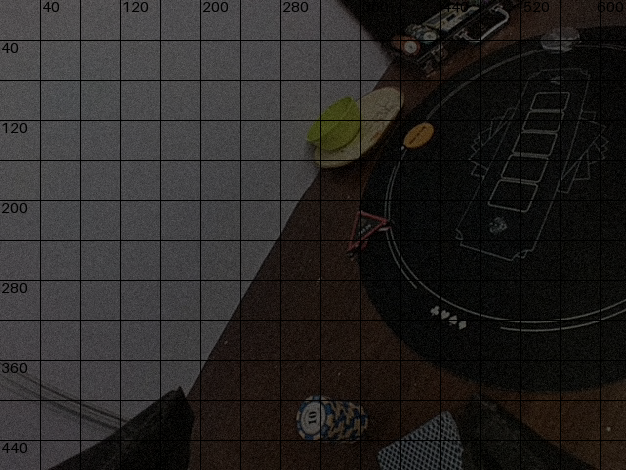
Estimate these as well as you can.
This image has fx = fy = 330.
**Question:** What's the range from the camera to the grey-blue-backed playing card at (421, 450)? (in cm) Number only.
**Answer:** 20.1

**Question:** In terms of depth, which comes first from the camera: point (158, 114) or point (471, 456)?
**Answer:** point (471, 456)

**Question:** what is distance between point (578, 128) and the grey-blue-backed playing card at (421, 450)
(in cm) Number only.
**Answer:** 33.0

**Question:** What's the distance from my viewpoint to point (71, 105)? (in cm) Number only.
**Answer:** 36.9

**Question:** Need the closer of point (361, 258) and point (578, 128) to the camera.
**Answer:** point (578, 128)

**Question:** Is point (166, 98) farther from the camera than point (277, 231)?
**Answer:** No.

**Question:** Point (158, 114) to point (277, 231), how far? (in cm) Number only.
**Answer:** 29.1

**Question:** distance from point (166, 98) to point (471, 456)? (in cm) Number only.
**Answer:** 56.1

